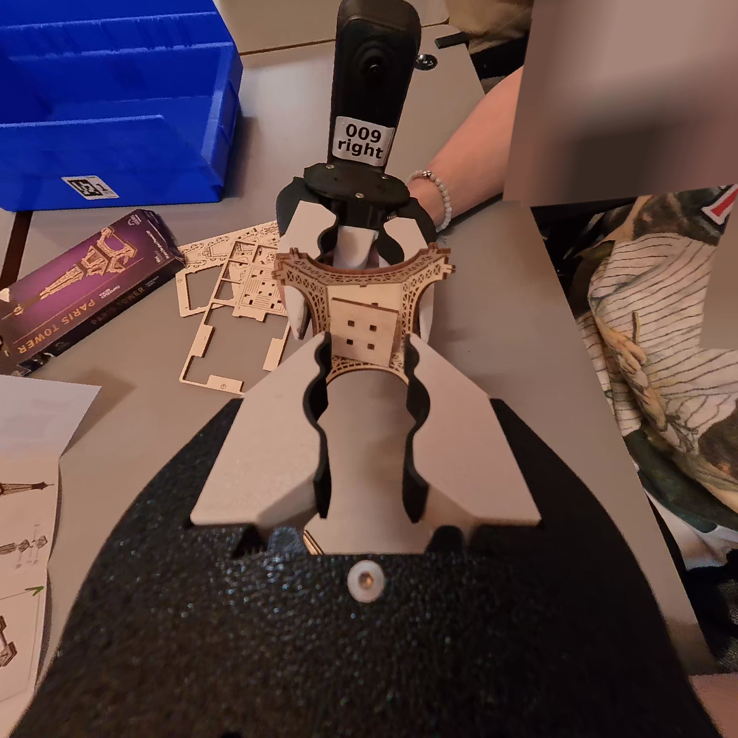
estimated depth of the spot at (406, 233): 7.6 in
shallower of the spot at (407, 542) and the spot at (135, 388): the spot at (407, 542)
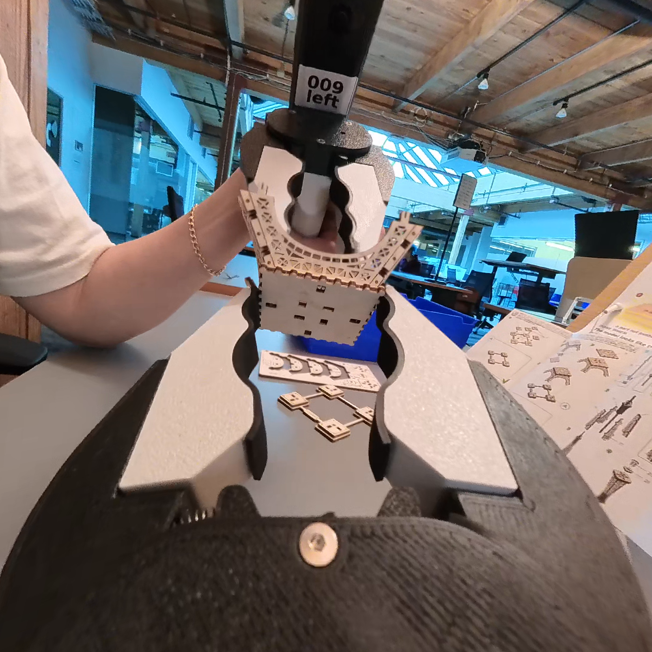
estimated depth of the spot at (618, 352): 14.1 in
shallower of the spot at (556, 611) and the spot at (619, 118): the spot at (556, 611)
